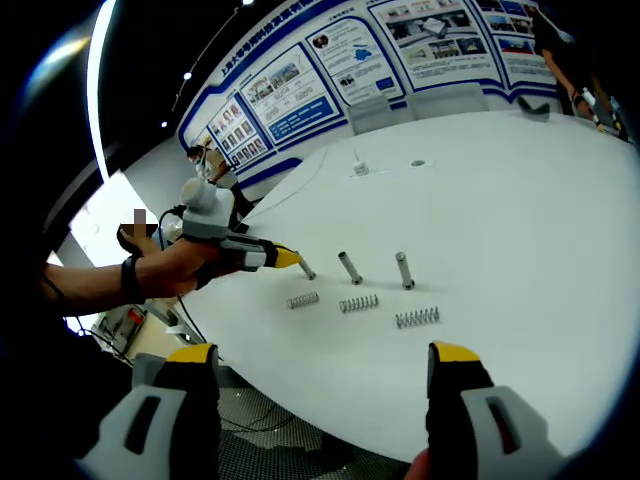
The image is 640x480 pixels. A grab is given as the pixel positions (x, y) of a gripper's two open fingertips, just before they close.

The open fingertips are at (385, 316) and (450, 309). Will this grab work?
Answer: Yes

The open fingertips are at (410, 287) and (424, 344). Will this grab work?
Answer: No

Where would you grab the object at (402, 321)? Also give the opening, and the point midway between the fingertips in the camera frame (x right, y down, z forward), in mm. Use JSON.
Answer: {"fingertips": [[390, 321], [444, 314]], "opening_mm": 66, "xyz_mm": [107, 81, 216]}

